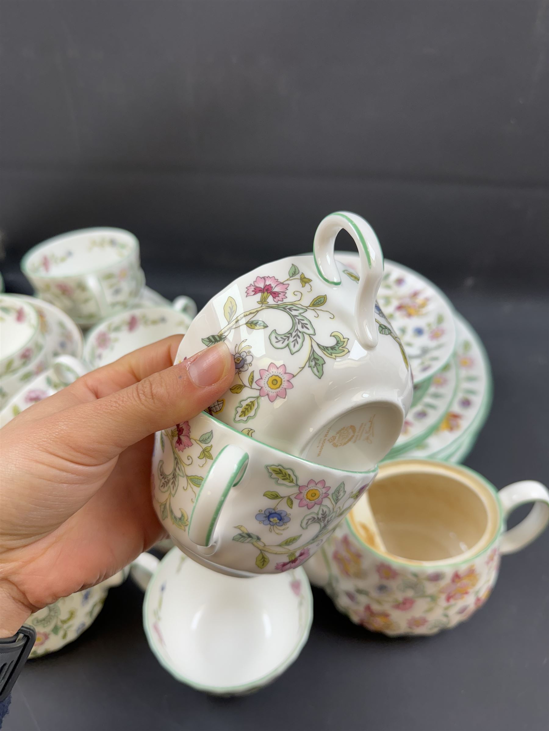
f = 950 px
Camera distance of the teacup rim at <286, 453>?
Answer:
The depth is 37.8cm.
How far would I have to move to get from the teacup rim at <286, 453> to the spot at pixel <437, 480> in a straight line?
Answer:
Straight line: 17.2cm.
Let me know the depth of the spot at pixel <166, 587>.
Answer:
51.1cm from the camera.
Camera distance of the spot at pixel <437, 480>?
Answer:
About 52.5cm.
